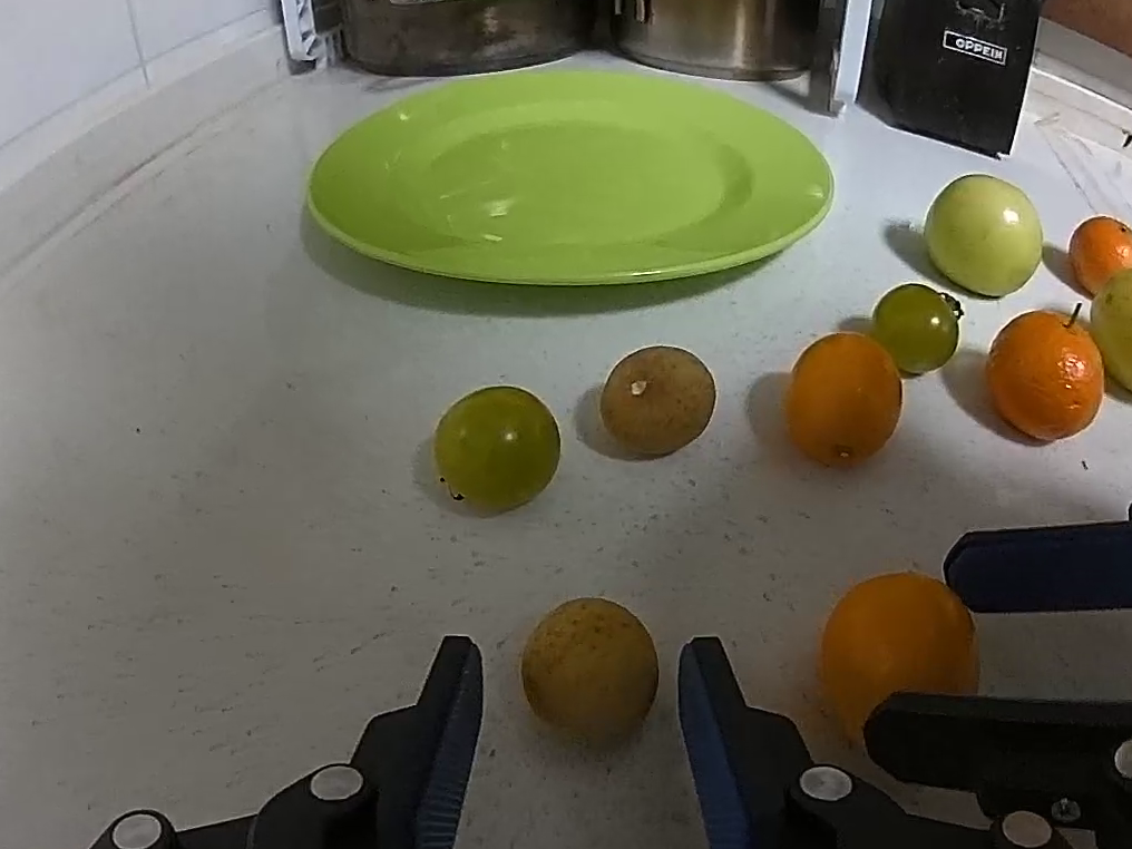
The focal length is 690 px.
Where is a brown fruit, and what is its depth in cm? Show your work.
Location: (657, 396)
Edge pixels: (607, 430), (707, 370)
Size in pixels = √((707 − 607)² + (430 − 370)²) = 117 px
Physical size ≈ 2.9 cm
Depth = focal length × physical size ÷ size in pixels = 690 × 2.9 ÷ 117 = 17.1 cm
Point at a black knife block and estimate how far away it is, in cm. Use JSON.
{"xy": [955, 44], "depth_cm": 30.8}
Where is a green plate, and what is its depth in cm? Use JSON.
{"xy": [509, 174], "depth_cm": 28.1}
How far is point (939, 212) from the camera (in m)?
0.23
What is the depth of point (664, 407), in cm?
16.4
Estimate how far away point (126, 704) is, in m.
0.13
